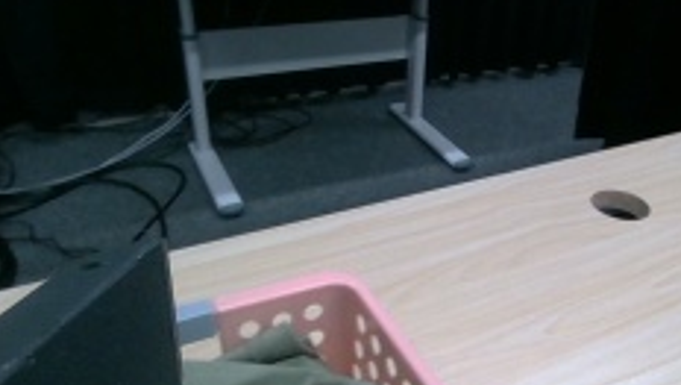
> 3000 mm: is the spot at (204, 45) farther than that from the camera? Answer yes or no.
No
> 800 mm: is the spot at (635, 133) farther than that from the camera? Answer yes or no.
Yes
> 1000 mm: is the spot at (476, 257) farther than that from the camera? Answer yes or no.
No
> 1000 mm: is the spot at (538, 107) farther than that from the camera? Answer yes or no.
Yes
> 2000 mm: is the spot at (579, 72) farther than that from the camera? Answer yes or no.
Yes
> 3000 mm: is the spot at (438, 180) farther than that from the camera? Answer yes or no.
No
